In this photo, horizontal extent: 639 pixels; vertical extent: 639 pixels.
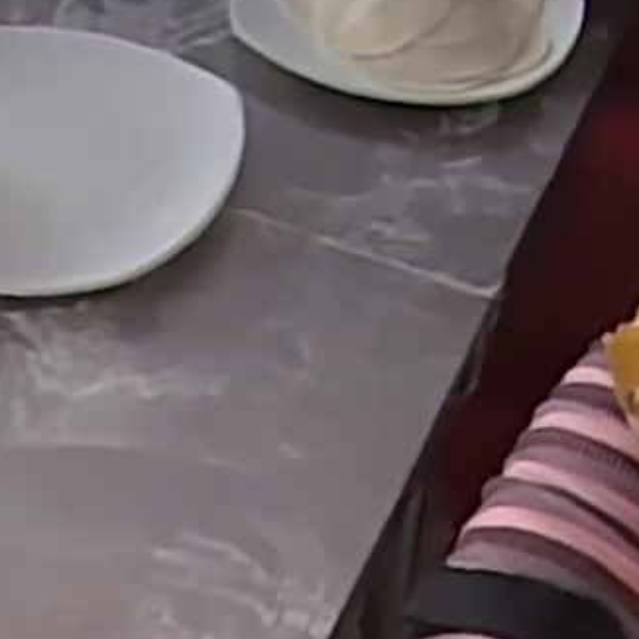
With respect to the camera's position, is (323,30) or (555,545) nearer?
(555,545)

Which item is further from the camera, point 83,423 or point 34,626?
point 83,423

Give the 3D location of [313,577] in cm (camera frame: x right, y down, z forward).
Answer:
(-0.2, 9.4, 52.0)

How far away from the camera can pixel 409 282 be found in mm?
628

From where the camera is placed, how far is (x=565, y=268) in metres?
0.85

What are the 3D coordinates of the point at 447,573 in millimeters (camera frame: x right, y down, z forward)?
(38, 75, 421)

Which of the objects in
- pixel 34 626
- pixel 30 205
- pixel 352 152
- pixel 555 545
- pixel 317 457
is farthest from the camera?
pixel 352 152

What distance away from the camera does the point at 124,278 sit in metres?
0.60

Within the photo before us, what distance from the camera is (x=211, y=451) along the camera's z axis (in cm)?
55.1

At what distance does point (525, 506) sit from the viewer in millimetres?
431

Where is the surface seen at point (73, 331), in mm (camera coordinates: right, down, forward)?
(-104, 5, 592)

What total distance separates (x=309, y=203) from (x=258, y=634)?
0.23 m

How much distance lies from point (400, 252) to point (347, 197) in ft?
0.13

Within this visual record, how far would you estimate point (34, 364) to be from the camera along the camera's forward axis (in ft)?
1.90

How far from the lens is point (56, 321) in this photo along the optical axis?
59.4cm

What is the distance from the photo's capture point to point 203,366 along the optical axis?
0.58 metres

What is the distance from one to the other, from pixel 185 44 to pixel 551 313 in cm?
28.2

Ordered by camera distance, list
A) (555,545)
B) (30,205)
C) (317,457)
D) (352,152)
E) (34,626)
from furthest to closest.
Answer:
1. (352,152)
2. (30,205)
3. (317,457)
4. (34,626)
5. (555,545)

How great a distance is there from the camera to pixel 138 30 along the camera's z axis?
29.63 inches

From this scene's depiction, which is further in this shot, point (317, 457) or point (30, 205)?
point (30, 205)

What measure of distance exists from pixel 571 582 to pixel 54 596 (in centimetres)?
19.2

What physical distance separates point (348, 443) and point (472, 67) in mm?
240

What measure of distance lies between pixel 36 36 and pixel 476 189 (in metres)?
0.24
